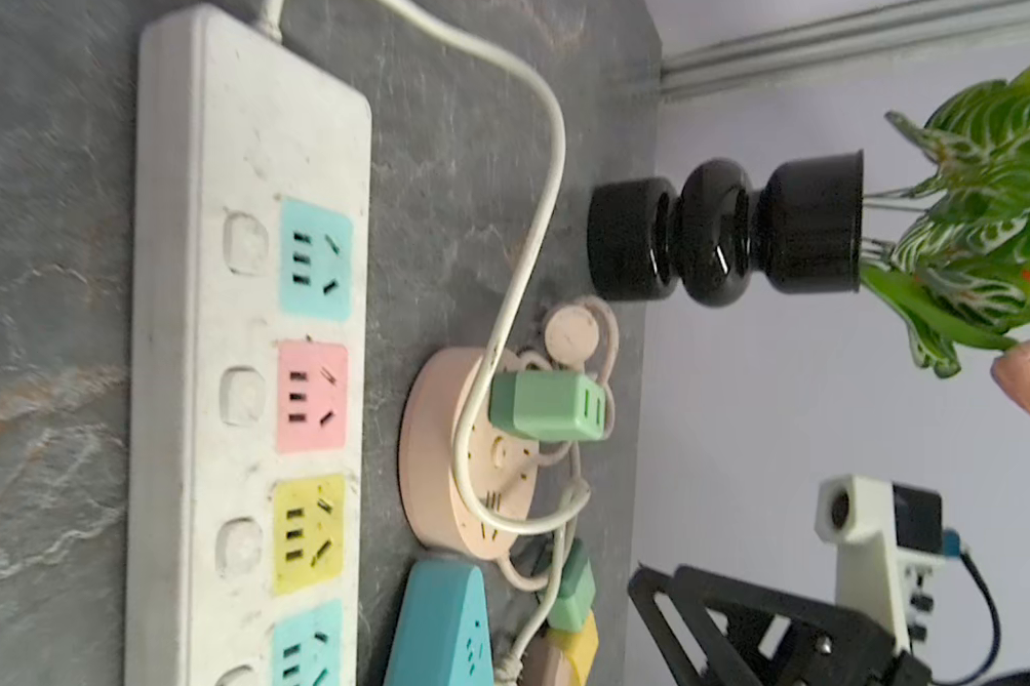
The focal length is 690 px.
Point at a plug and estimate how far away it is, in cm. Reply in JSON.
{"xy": [545, 407], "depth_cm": 32.0}
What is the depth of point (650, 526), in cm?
73.2
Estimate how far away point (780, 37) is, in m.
0.695
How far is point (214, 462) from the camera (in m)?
0.193
